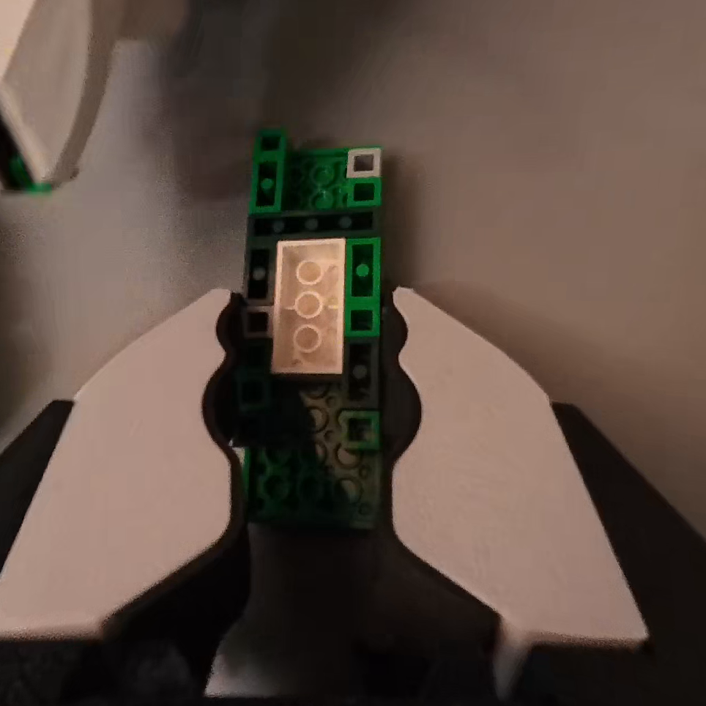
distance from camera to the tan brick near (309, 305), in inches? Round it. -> 5 inches from the camera.
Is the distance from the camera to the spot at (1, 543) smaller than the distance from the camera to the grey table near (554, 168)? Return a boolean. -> True
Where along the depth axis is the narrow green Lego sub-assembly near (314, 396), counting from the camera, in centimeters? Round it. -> The camera is 13 centimeters from the narrow green Lego sub-assembly near (314, 396).
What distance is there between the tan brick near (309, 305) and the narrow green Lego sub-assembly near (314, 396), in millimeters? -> My estimate is 21 millimeters.
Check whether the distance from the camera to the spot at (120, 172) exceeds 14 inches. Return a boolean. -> False
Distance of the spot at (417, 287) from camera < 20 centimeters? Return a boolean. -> True
